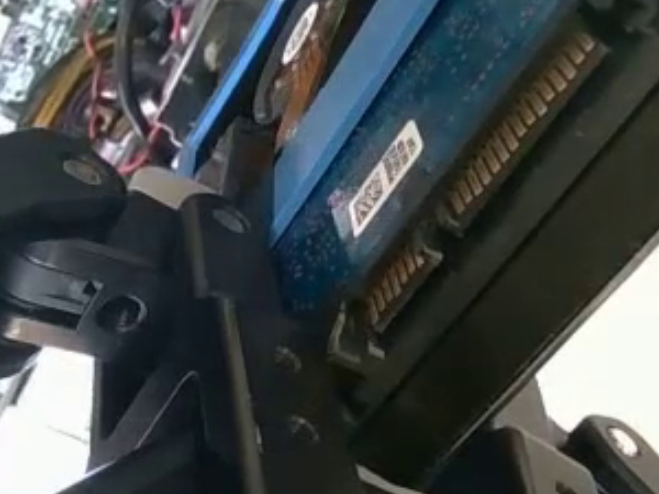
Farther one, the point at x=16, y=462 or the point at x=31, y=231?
the point at x=16, y=462
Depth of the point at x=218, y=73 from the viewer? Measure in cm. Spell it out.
twenty-two centimetres
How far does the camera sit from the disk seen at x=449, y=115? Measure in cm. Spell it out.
eleven centimetres
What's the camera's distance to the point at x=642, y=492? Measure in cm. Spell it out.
eleven centimetres
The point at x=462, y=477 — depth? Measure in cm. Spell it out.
eleven centimetres
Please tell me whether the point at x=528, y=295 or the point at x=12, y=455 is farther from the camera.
the point at x=12, y=455
